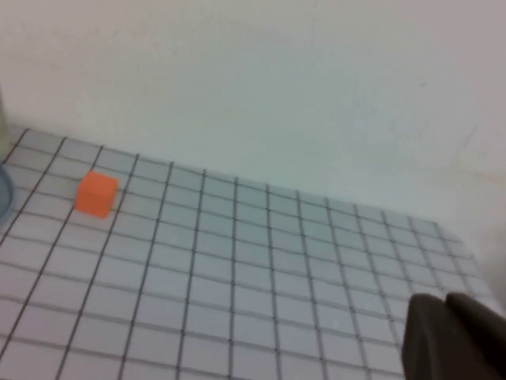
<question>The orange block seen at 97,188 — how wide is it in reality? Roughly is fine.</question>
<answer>4 centimeters.</answer>
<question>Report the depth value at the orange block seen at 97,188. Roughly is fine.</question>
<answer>56 centimeters.</answer>
